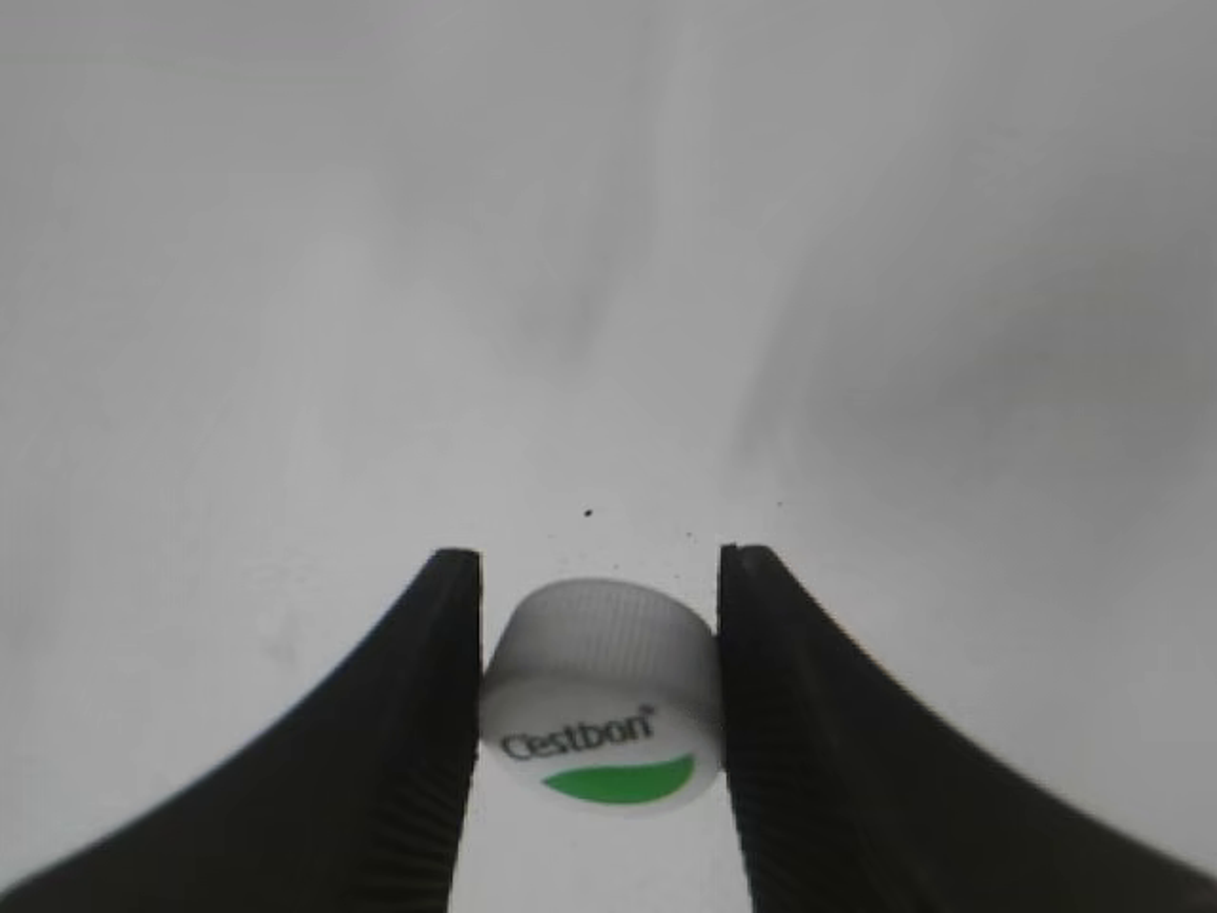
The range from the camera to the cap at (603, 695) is 10.2 cm.
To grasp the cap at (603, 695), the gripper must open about 2.8 cm.
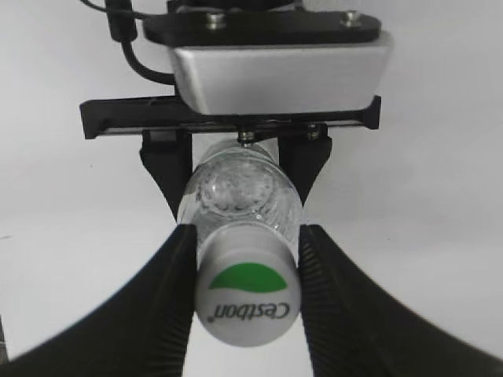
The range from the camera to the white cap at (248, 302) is 10.2 cm.
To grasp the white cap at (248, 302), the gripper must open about 2.7 cm.
